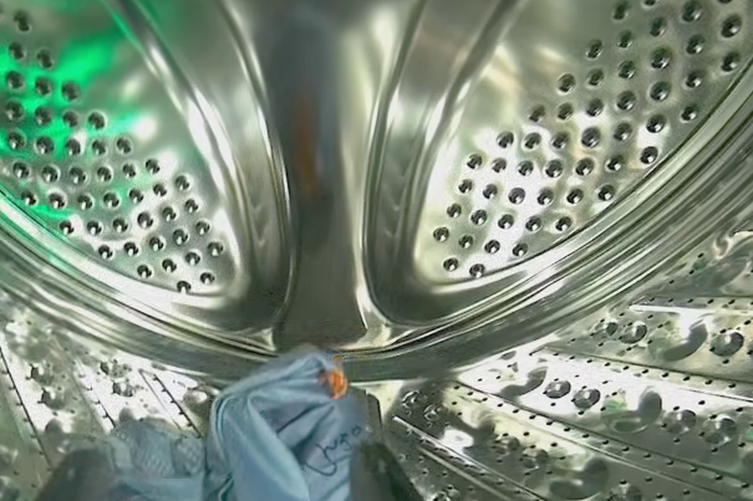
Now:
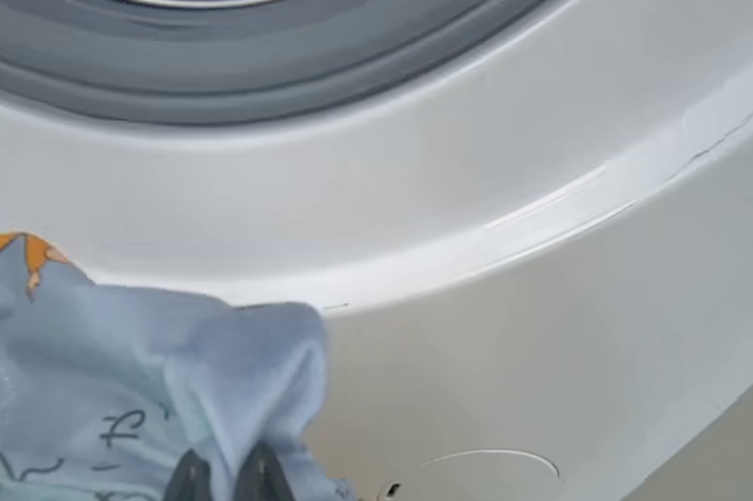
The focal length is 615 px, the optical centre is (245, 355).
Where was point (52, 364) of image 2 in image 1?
moved
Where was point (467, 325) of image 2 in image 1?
out of view
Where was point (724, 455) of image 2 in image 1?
out of view
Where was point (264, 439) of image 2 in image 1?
moved
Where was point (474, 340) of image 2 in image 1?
out of view
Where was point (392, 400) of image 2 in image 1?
out of view
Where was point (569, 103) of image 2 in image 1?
out of view
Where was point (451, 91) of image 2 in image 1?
out of view
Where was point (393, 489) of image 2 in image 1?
out of view
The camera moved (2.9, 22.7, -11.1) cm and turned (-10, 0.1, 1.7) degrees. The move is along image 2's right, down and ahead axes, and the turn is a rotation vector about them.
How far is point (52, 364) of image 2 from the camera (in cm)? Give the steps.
Same point in image 1: it moved, so can't triangulate
Estimated depth ≈ 12.0 cm
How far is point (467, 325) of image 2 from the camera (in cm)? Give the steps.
Same point in image 1: out of view, so can't triangulate
Estimated depth ≈ 26.1 cm
